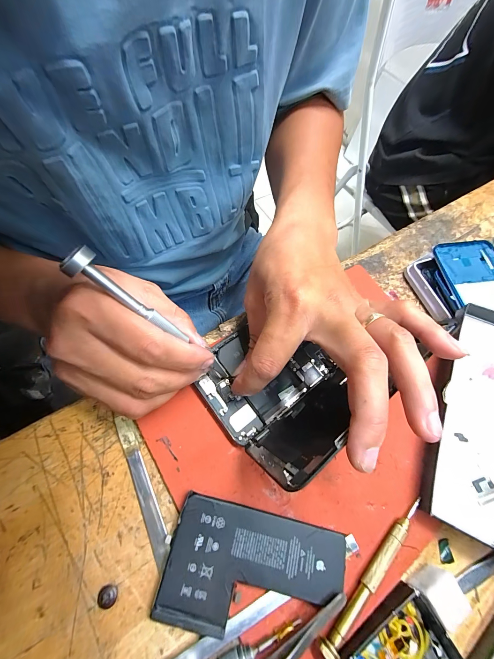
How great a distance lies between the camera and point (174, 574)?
156 mm

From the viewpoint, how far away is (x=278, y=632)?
152 millimetres

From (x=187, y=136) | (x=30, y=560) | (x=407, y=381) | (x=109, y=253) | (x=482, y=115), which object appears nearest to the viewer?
(x=407, y=381)

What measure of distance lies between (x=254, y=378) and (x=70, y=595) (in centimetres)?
16.4

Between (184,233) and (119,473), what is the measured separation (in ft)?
0.78

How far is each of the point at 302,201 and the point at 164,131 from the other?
124mm

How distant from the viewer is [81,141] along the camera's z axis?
185mm

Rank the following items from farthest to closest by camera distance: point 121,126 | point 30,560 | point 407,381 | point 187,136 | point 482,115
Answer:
point 482,115 > point 187,136 > point 121,126 > point 30,560 > point 407,381

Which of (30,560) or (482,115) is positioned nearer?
(30,560)

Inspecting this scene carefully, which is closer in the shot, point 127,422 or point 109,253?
point 127,422

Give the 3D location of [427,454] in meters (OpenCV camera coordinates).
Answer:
(0.135, 0.094, 0.199)

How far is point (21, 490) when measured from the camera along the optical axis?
6.69 inches

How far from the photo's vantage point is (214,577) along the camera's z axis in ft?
0.52

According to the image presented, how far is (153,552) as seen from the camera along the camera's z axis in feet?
0.54

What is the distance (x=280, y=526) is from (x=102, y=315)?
16.9 centimetres

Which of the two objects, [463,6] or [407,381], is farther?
[463,6]

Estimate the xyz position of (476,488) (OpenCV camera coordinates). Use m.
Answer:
(0.171, 0.118, 0.197)

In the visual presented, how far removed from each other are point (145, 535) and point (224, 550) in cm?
5.1

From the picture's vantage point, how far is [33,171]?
0.18 meters

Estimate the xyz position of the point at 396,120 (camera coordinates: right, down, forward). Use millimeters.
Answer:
(352, -493, 623)

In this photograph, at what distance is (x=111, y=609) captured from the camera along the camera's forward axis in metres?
0.15

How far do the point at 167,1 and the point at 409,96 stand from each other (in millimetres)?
684

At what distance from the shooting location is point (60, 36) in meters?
0.14
